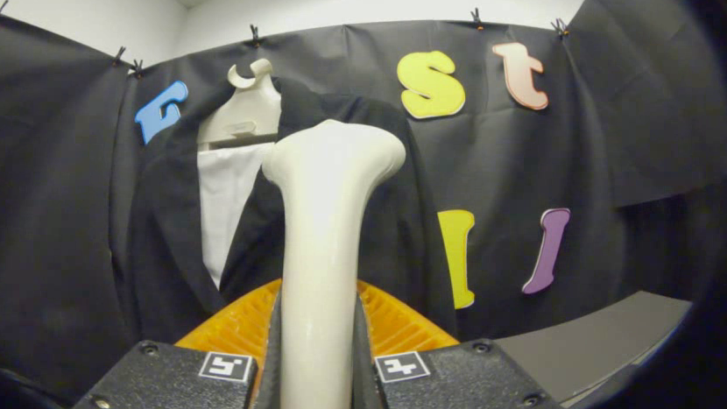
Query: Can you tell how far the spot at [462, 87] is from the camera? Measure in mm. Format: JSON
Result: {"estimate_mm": 775}
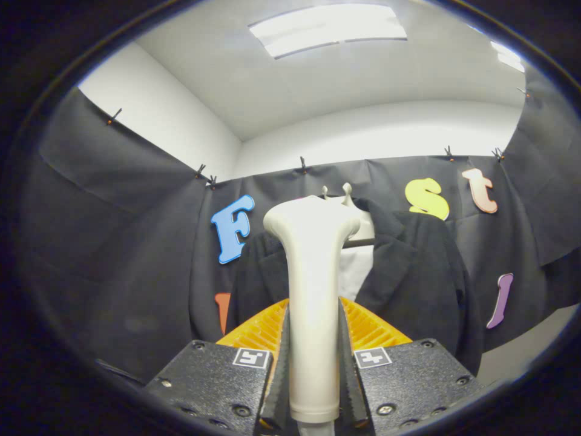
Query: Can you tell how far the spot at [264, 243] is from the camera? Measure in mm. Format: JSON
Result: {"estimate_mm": 357}
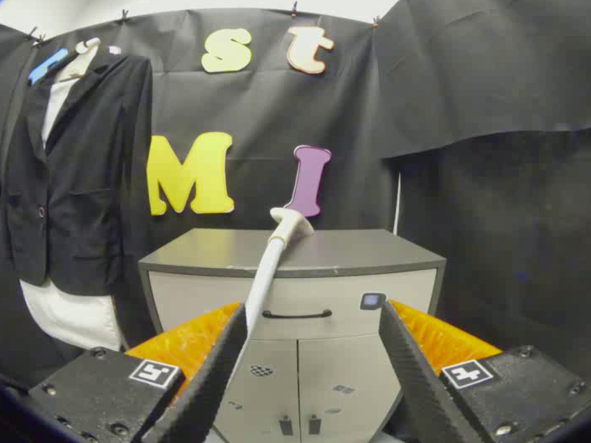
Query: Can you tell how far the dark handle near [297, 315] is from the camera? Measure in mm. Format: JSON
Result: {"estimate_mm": 464}
